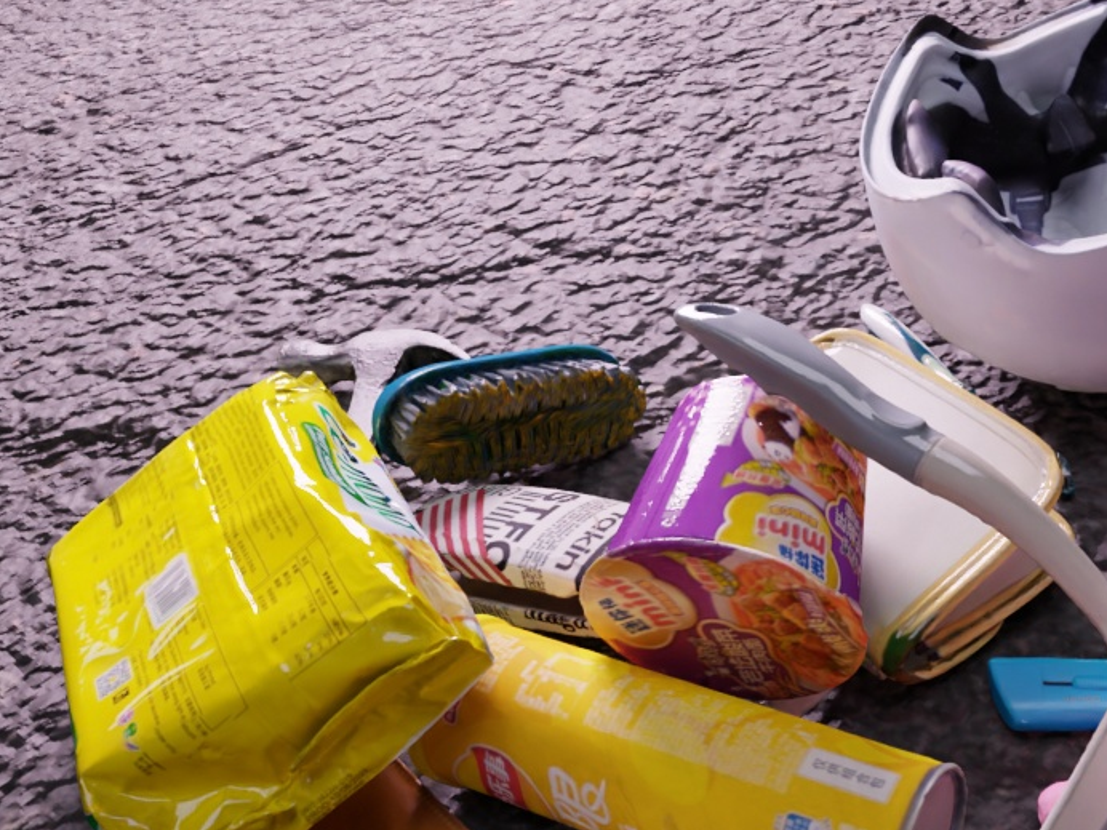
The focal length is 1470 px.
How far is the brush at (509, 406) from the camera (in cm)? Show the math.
Opposite edges: (372, 433), (645, 394)
Real size across the view: about 14.0 cm
Apparent size = sqrt((645 - 372)^2 + (433 - 394)^2) = 276 px
Distance = focal length * real size / apparent size = 1470 * 14.0 / 276 = 74.6 cm
